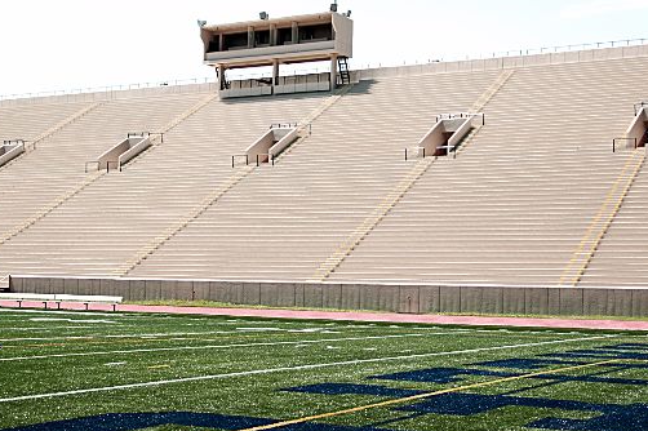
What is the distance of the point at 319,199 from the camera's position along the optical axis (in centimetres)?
3521

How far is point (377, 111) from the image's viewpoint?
1685 inches

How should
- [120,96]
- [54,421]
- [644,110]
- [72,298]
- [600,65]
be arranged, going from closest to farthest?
[54,421], [72,298], [644,110], [600,65], [120,96]

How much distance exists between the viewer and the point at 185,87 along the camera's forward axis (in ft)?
170

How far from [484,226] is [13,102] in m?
33.7

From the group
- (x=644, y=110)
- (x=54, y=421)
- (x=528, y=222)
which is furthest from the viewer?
(x=644, y=110)

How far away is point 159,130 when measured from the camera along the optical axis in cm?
4596

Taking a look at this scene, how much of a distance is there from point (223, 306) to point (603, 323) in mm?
10254

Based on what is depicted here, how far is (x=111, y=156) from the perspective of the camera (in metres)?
43.3

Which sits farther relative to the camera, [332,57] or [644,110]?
[332,57]

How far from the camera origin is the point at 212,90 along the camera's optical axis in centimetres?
5100

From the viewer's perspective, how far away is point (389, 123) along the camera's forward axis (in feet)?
135

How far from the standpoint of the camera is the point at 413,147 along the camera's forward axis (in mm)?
37968

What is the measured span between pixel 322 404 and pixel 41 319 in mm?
13961

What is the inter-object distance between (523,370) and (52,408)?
19.9 feet

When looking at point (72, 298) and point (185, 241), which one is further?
point (185, 241)

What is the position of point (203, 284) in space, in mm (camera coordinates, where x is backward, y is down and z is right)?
(-28804, 1994, -3487)

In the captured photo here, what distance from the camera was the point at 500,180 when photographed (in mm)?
33667

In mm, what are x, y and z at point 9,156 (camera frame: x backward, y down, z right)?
(-45797, -2725, -14521)

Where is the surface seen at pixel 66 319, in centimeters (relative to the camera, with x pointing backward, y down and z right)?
(-2162, 227, -563)

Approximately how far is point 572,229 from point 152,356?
1873cm

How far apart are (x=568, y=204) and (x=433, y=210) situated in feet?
13.8
